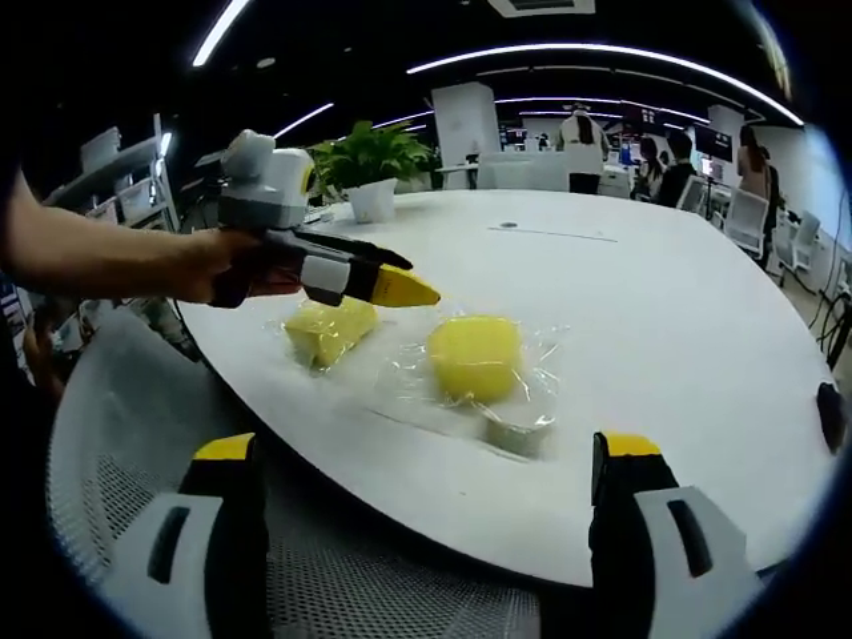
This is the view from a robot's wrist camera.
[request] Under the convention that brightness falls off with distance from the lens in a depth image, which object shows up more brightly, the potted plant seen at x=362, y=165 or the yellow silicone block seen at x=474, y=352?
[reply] the yellow silicone block
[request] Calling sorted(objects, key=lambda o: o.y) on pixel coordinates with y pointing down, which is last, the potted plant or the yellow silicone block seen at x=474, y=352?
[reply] the yellow silicone block
